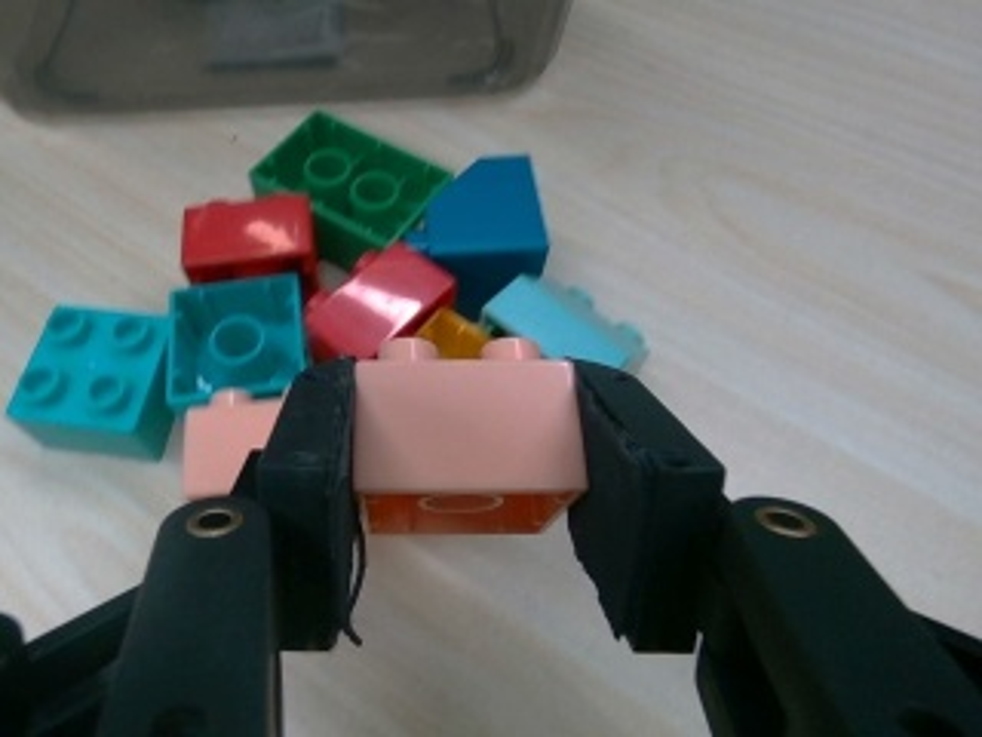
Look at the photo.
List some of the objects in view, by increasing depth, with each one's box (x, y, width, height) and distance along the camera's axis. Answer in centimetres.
light blue toy brick: [482, 276, 166, 96], 14.5 cm
red toy brick: [304, 243, 150, 116], 15.3 cm
light blue toy brick: [6, 307, 169, 154], 15.4 cm
yellow toy brick: [417, 307, 74, 52], 16.0 cm
light blue toy brick: [408, 157, 141, 162], 16.2 cm
red toy brick: [181, 193, 138, 102], 16.2 cm
light blue toy brick: [166, 273, 141, 138], 16.3 cm
teal toy brick: [249, 111, 202, 159], 18.5 cm

